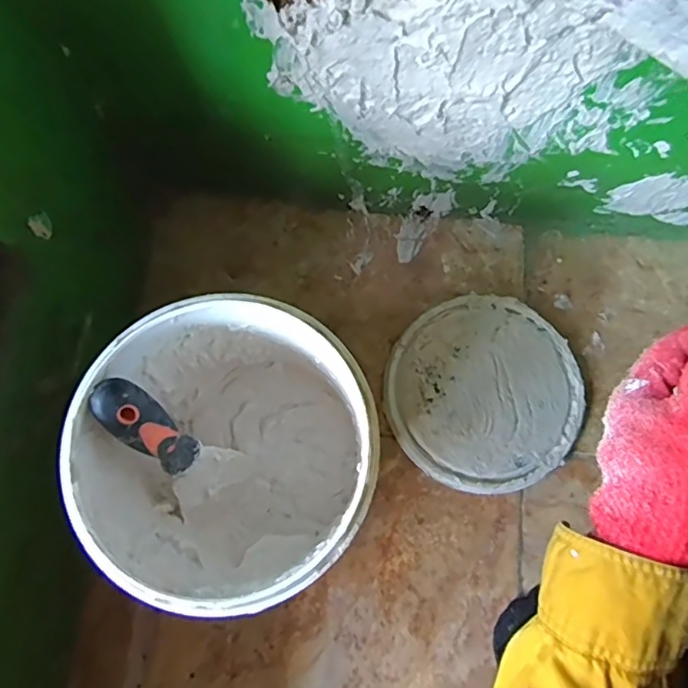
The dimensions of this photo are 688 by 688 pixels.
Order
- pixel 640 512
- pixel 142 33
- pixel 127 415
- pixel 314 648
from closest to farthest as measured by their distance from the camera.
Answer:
pixel 640 512, pixel 127 415, pixel 142 33, pixel 314 648

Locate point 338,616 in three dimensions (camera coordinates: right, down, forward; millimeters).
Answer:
(-5, 231, 489)

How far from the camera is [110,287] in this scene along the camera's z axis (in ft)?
1.630

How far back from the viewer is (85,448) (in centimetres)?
34.9

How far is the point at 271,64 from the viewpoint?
0.411m

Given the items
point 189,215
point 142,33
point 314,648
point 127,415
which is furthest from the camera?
point 189,215

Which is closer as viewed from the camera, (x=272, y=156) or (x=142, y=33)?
(x=142, y=33)

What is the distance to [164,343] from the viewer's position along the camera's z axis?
393 millimetres

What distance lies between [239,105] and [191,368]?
0.217 meters

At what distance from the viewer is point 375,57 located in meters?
0.393

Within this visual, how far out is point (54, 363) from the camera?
1.375 ft

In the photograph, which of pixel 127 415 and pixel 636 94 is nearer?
pixel 127 415

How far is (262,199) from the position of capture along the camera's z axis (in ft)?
1.878

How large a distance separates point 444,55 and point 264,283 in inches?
10.43

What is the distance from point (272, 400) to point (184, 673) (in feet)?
0.778

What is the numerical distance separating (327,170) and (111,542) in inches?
14.26

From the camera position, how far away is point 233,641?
0.485 meters

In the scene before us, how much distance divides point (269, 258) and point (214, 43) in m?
0.209

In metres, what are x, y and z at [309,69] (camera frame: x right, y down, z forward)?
(-0.024, -0.196, 0.411)

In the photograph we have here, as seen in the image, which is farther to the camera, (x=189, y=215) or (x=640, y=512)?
(x=189, y=215)

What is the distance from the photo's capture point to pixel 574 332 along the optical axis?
552 mm

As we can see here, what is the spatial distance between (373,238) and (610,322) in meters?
0.243

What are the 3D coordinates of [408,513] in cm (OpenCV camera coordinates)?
(5.7, 15.0, 51.0)
